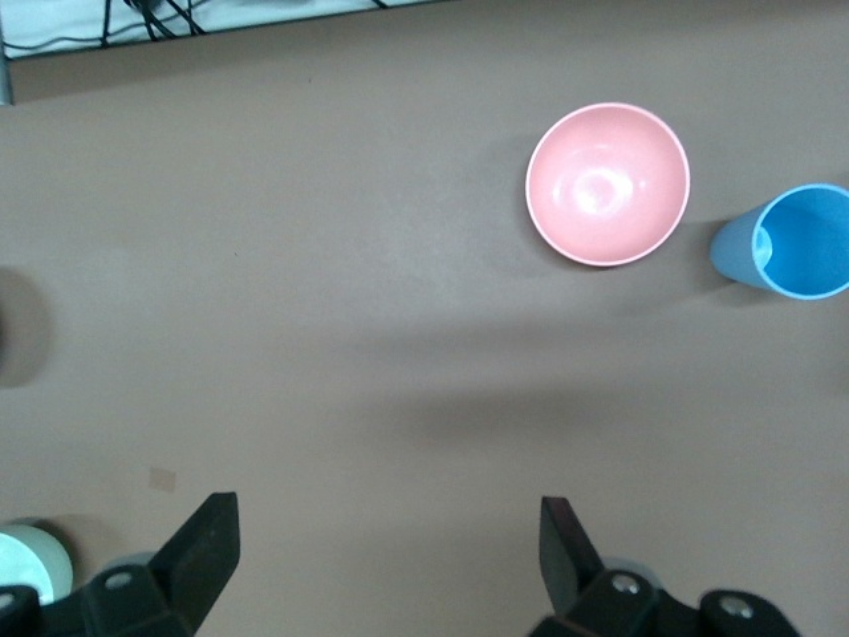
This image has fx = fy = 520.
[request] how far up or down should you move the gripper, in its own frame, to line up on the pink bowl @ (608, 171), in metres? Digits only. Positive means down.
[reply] -0.159
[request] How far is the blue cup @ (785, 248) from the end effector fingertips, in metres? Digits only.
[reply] 0.450
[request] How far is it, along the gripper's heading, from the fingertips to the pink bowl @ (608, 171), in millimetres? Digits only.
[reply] 323
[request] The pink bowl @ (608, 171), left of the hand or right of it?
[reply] right
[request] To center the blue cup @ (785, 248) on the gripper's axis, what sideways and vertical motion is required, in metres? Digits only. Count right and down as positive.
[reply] [0.329, -0.089]
